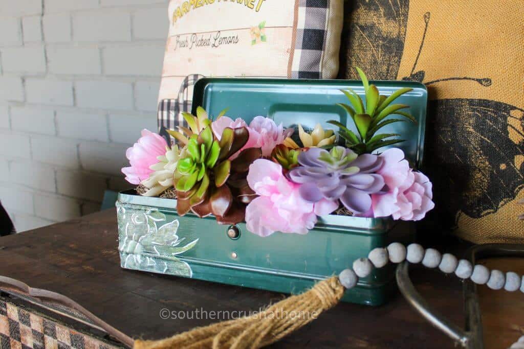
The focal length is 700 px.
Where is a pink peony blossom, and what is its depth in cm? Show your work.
Location: (280, 203)
Endpoints: (247, 181), (313, 226)
Size in the image = sqrt((313 - 247)^2 + (226 - 181)^2) = 80 px
Real size: about 9.7 cm
Distance = focal length * real size / size in the image = 700 * 9.7 / 80 = 84.9 cm
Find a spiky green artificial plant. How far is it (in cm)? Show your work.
Location: (371, 117)
Endpoints: (355, 152), (399, 89)
Size in the image = sqrt((399 - 355)^2 + (152 - 89)^2) = 77 px
Real size: about 10.0 cm
Distance = focal length * real size / size in the image = 700 * 10.0 / 77 = 90.9 cm
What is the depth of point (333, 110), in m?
1.073
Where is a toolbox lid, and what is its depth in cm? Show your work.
Location: (310, 105)
Endpoints: (194, 90), (424, 118)
Size in the image = sqrt((424 - 194)^2 + (118 - 90)^2) = 232 px
Real size: about 36.7 cm
Distance = focal length * real size / size in the image = 700 * 36.7 / 232 = 110.7 cm
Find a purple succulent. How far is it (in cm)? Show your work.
Location: (340, 177)
Endpoints: (292, 169), (385, 185)
Size in the image = sqrt((385 - 292)^2 + (185 - 169)^2) = 94 px
Real size: about 11.1 cm
Distance = focal length * real size / size in the image = 700 * 11.1 / 94 = 82.7 cm
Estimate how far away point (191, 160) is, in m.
0.871
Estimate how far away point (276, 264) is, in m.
0.892
